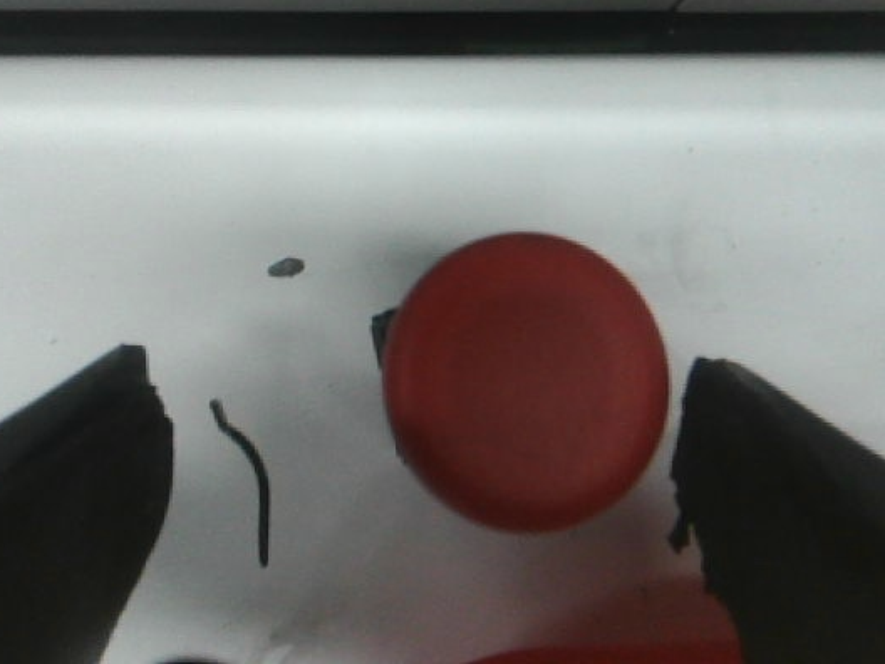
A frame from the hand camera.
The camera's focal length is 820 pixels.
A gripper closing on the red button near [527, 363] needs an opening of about 40 mm.
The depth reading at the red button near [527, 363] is 112 mm.
